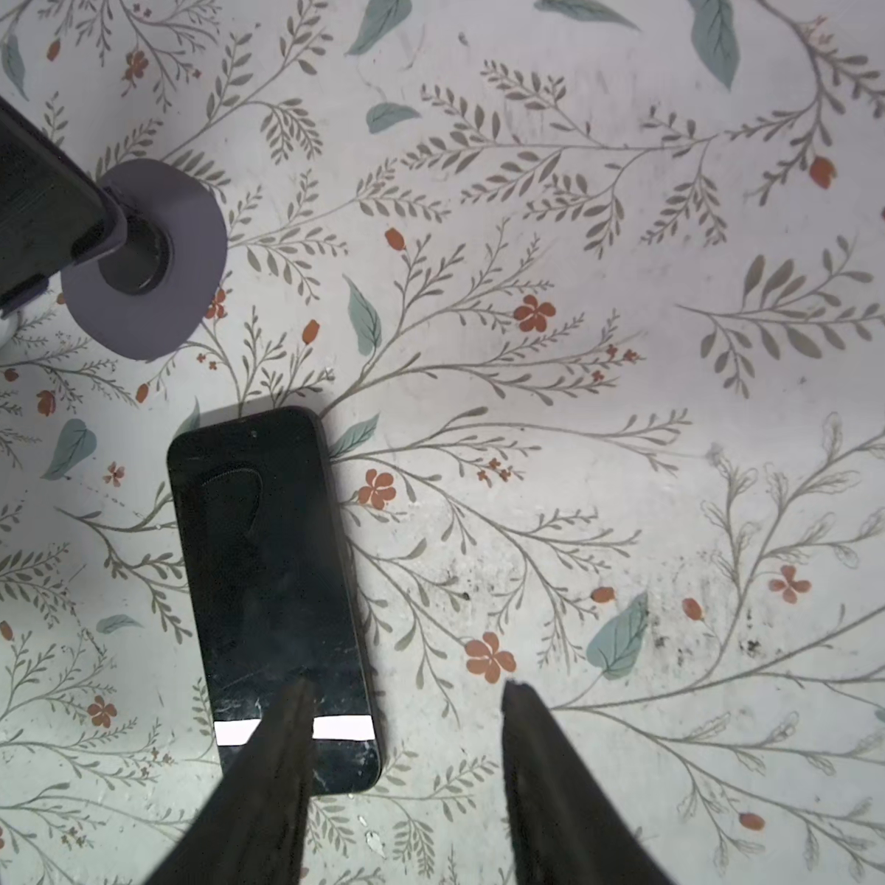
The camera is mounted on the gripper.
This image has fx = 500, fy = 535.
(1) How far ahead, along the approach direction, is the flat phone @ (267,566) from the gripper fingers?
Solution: 96 mm.
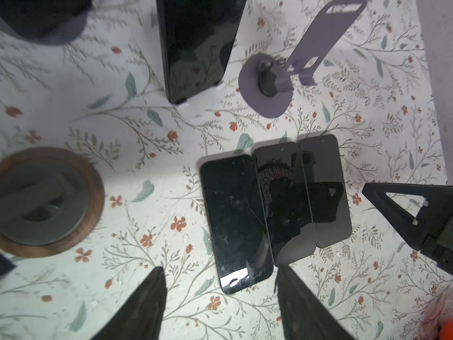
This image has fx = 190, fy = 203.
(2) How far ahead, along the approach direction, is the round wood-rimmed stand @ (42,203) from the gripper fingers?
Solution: 62 mm.
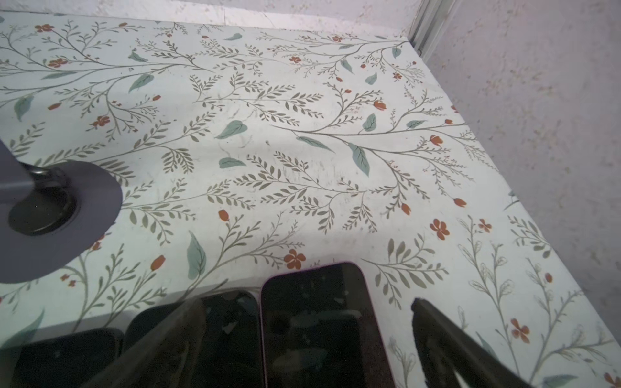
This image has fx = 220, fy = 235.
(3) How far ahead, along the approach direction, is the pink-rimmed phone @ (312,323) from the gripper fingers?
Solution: 22 mm.
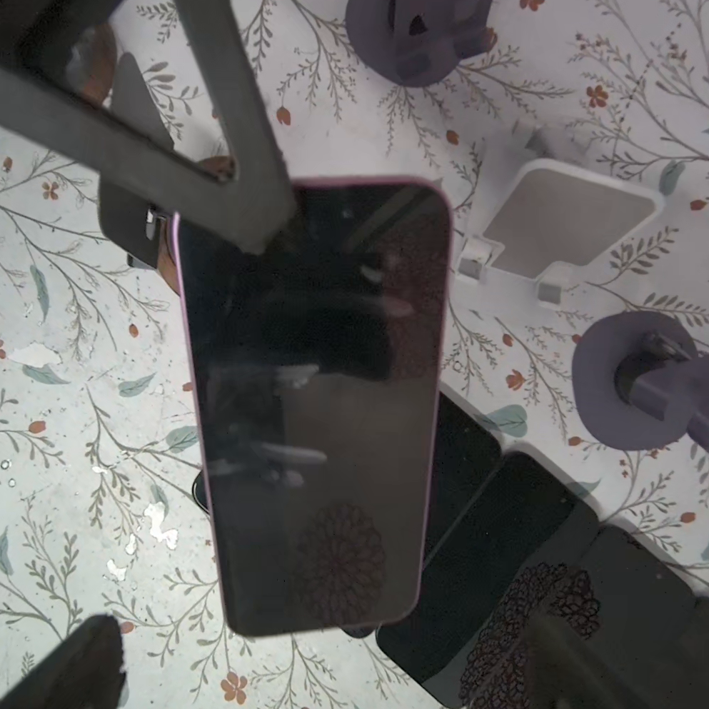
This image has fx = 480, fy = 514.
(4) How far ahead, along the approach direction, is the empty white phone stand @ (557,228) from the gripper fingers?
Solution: 186 mm.
